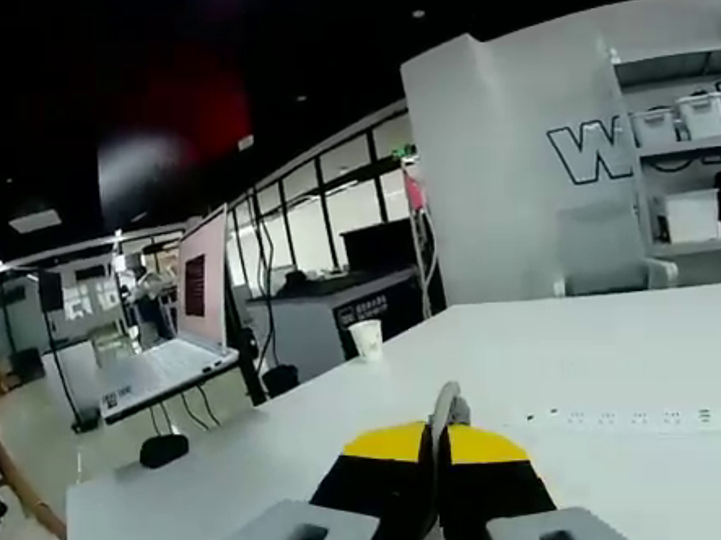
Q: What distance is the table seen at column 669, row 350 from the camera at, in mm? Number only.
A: 366
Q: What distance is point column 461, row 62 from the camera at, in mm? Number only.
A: 2435
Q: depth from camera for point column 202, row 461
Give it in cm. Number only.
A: 43.5
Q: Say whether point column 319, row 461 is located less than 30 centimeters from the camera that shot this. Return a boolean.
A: False
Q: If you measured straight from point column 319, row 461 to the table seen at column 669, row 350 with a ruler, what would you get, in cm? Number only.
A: 55.3
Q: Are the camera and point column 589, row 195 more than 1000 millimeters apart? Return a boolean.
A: True
